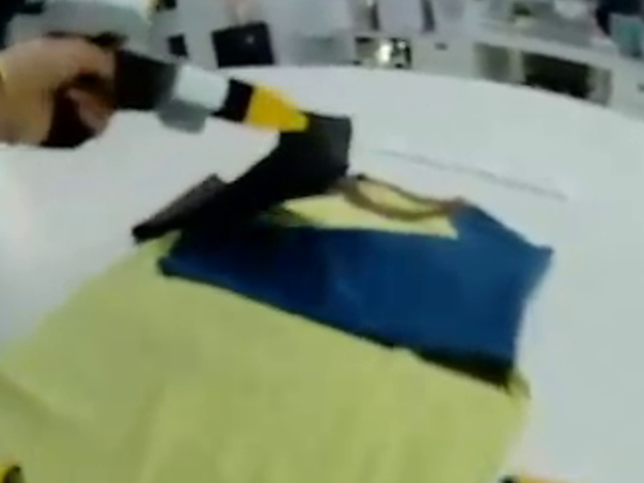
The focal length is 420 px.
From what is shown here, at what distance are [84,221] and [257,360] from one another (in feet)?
1.118

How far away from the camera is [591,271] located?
1.025ft

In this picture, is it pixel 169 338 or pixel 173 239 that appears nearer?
pixel 169 338

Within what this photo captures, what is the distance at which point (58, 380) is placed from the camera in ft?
0.796

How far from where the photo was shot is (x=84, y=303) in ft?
1.047

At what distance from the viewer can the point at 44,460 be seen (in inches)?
7.34

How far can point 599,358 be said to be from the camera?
9.20 inches

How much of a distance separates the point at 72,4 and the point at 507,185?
45.1cm

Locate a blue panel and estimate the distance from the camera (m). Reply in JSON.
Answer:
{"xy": [384, 275], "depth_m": 0.319}

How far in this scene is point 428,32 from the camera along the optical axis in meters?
2.105

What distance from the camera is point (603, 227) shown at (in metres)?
0.370

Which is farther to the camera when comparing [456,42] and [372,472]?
[456,42]

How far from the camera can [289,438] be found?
0.207m

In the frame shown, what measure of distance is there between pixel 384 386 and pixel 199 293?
0.551 feet

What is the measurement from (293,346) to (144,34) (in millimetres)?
217

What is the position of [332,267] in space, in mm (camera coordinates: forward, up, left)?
(332, -20, -9)

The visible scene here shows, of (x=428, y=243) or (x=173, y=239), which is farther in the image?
(x=173, y=239)

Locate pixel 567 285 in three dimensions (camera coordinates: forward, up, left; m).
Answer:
(0.300, -0.030, -0.203)
